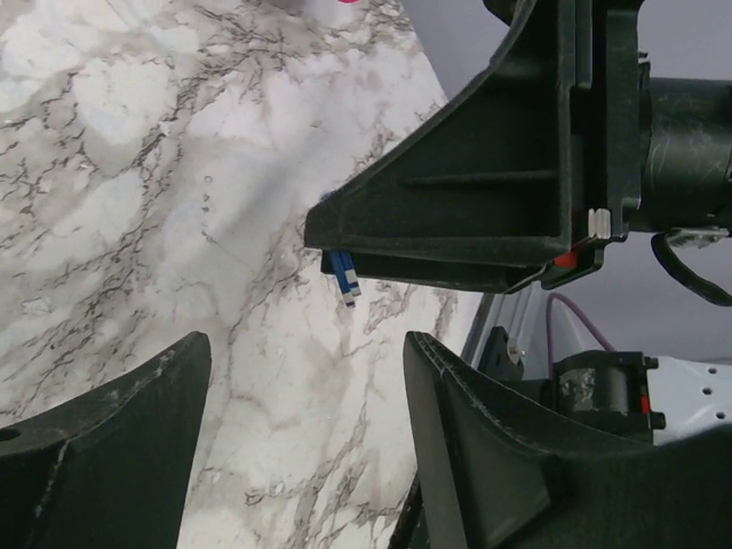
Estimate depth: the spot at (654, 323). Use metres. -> About 0.730 m
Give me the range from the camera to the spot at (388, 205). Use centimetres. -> About 16.5 cm
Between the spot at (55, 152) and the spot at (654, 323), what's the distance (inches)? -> About 30.1 in
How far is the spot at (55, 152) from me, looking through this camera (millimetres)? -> About 222 mm
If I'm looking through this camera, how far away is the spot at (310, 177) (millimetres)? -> About 365 mm
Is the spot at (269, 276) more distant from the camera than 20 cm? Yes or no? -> Yes
